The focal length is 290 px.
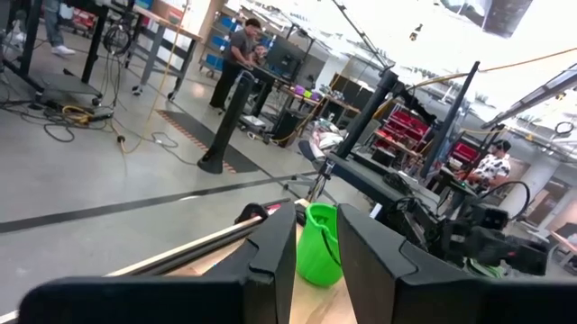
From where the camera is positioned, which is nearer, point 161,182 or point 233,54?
point 161,182

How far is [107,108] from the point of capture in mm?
2931

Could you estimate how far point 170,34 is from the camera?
401.2cm

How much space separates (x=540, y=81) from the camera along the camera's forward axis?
166.69 inches

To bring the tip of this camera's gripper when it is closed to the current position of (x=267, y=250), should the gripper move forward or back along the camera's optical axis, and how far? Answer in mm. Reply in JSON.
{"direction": "back", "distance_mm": 41}

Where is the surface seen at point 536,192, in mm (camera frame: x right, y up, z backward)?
(3778, -418, -4443)

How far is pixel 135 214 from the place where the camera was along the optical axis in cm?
183.7

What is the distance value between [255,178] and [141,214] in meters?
1.494

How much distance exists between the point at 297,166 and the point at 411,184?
3080mm

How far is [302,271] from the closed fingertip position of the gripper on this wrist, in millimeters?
558

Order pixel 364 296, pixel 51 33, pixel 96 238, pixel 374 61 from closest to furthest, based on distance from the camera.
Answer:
pixel 364 296 < pixel 96 238 < pixel 51 33 < pixel 374 61

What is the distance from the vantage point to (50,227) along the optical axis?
4.788 ft

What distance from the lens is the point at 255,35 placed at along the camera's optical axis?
4.201m

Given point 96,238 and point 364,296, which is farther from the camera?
point 96,238

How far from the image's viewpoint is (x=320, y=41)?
18.149 ft

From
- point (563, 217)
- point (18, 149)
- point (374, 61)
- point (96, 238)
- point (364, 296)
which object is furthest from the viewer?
point (374, 61)

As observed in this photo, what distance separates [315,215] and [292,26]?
5.599 metres

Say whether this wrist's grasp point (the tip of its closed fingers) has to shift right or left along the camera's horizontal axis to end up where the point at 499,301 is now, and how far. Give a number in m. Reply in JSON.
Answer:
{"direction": "right", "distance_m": 0.016}

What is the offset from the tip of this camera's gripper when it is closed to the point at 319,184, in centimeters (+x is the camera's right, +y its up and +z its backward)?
(11.8, -6.7, -121.3)

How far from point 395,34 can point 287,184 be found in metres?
3.481

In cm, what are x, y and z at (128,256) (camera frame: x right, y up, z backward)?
(-84.8, -48.0, -151.1)

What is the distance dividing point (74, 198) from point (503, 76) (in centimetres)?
558.8

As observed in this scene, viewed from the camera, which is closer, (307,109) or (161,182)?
(161,182)

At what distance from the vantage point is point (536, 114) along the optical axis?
4.455 meters

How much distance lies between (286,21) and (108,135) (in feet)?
13.691

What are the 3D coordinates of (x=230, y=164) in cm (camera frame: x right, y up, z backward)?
(-68.0, 0.8, -327.1)

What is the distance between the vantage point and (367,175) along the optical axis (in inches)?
45.55
